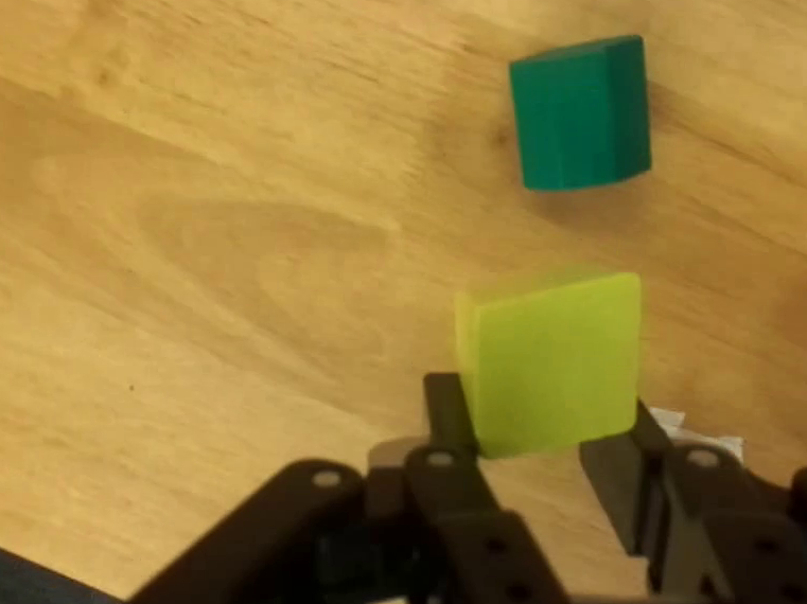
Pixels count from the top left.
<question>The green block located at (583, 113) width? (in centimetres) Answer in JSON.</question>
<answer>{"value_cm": 3.8}</answer>
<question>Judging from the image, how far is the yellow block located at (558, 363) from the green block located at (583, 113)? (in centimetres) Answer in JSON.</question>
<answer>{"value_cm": 10.2}</answer>
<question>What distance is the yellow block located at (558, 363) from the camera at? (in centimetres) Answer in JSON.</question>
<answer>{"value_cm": 14.4}</answer>
